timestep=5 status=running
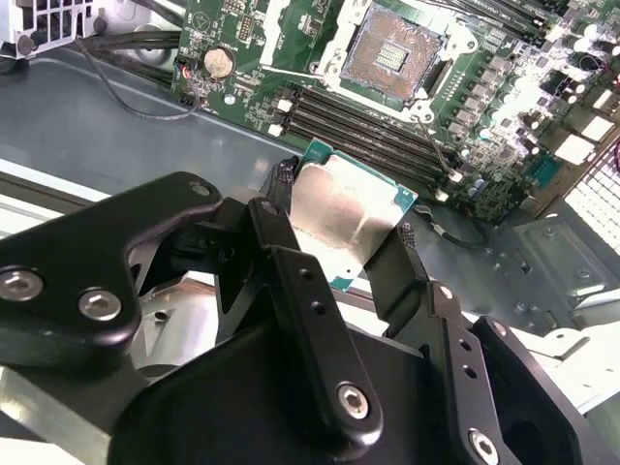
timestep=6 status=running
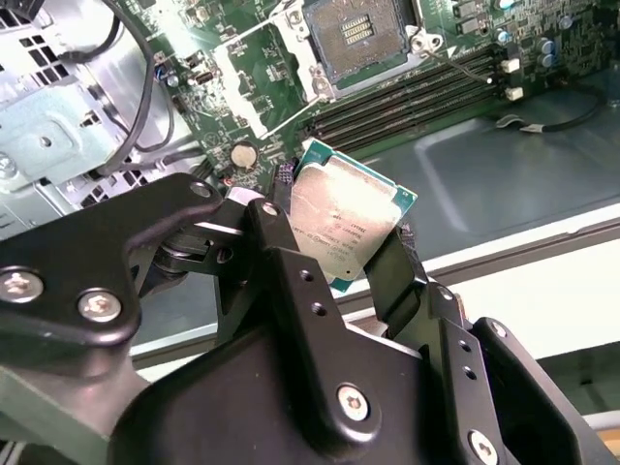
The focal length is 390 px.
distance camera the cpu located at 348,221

Approx. 14.6 centimeters.

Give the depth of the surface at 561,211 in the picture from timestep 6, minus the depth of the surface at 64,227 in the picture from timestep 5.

11.4 centimeters.

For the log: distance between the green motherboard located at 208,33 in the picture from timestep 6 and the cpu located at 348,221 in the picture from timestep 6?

Approx. 19.2 centimeters.

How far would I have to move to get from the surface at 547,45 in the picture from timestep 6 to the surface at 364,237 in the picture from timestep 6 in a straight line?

Approx. 21.3 centimeters.

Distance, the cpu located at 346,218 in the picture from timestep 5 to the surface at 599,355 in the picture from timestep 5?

Approx. 20.2 centimeters.

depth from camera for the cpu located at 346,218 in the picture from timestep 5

Approx. 14.9 centimeters.

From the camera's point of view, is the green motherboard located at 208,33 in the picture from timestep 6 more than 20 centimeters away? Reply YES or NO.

YES.

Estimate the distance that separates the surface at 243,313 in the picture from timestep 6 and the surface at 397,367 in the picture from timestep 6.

Approx. 3.8 centimeters.

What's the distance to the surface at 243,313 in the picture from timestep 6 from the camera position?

Approx. 9.5 centimeters.

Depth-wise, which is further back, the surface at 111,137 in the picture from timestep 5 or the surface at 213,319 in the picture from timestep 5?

The surface at 213,319 in the picture from timestep 5.

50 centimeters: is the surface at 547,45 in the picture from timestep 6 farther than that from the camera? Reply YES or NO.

NO.

